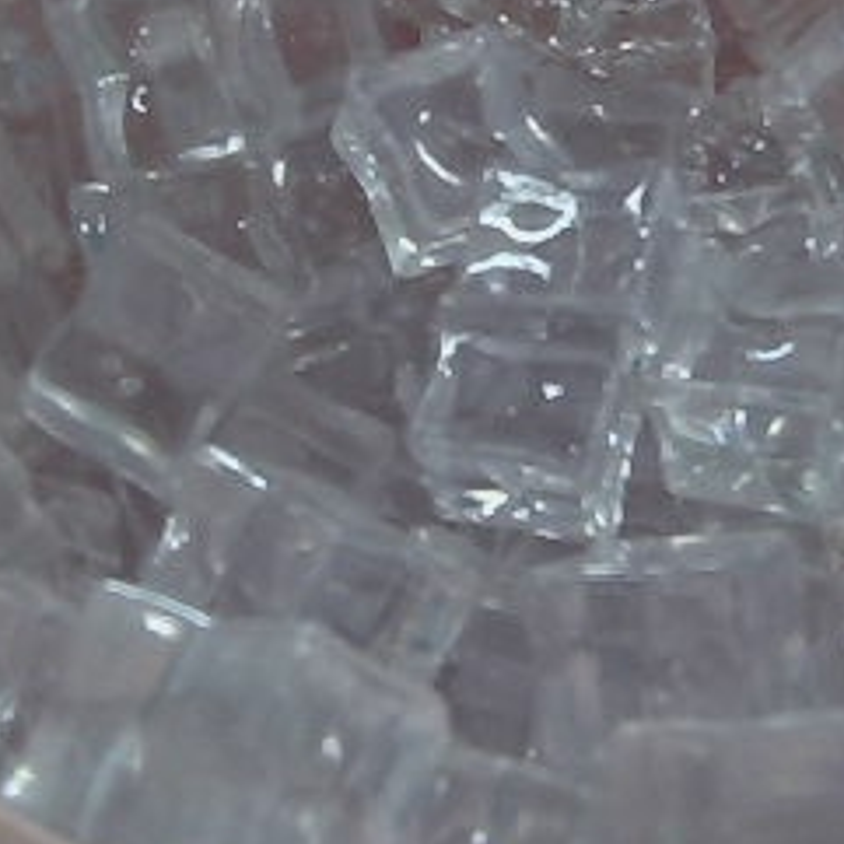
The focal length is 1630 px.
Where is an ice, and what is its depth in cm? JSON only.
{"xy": [271, 779], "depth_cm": 12.9}
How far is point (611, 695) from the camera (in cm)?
16.8
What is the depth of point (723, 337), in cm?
19.5
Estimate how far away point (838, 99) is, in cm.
22.1
